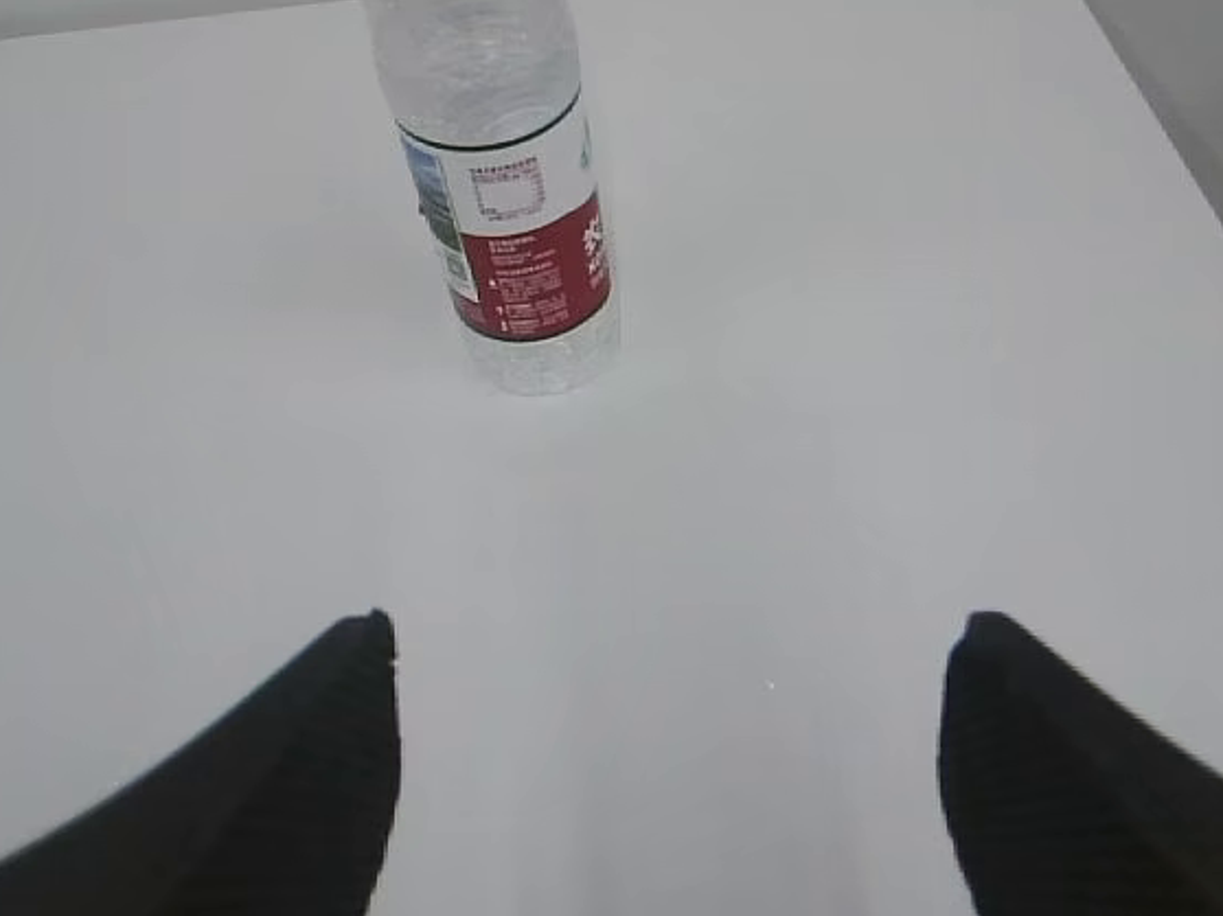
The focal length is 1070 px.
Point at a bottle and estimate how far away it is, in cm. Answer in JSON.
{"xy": [472, 18], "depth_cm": 31.3}
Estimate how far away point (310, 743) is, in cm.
9.2
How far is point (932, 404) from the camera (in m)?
0.42
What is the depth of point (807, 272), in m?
0.47
